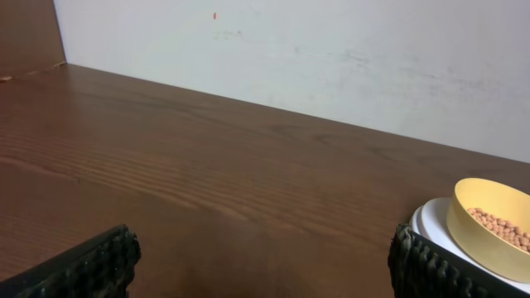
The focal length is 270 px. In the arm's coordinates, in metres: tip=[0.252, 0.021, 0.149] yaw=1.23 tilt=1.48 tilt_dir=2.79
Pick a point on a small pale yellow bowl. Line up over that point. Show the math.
Small pale yellow bowl: at (483, 194)
Where the gripper would land: below the image
Offset right in the image ~ 0.276 m
Offset up in the image ~ 0.181 m
Image right, in the arm's axes = (cos(yaw), sin(yaw)) = (cos(1.23), sin(1.23)) = (0.334, 0.942)
Image up, in the arm's axes = (-sin(yaw), cos(yaw)) = (-0.942, 0.334)
Move = offset right * image right + offset up * image up = 0.276 * (0.334, 0.942) + 0.181 * (-0.942, 0.334) = (-0.078, 0.320) m
Target = tip + move = (0.252, 0.021) + (-0.078, 0.320) = (0.174, 0.341) m
Length of the move = sqrt((-0.078)**2 + 0.320**2) = 0.329 m
Lined up before the move (within 0.02 m)? 0.329 >= 0.02, so no
